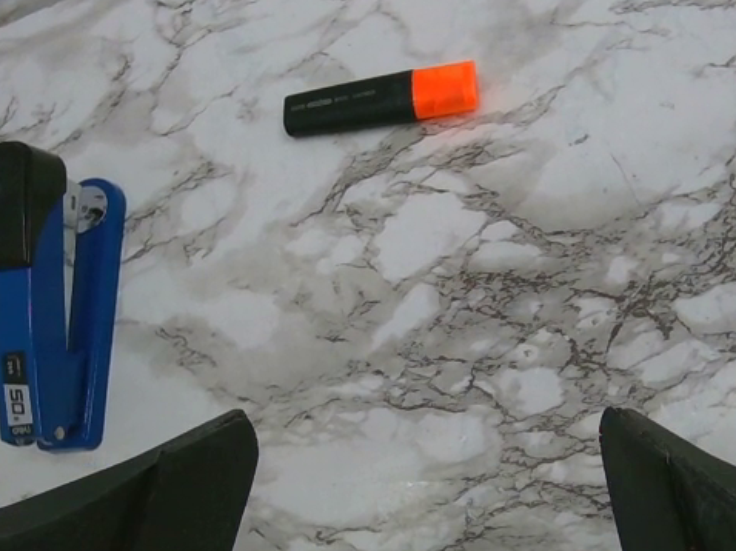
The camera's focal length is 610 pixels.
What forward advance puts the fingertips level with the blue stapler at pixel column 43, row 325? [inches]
4.4 inches
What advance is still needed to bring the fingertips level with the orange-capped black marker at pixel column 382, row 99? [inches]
8.5 inches
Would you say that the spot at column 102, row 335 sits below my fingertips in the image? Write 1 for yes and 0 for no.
0
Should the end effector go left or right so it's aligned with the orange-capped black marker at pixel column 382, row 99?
left
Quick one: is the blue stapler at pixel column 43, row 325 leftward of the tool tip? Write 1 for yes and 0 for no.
1
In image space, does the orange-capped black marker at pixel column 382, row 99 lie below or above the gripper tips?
above
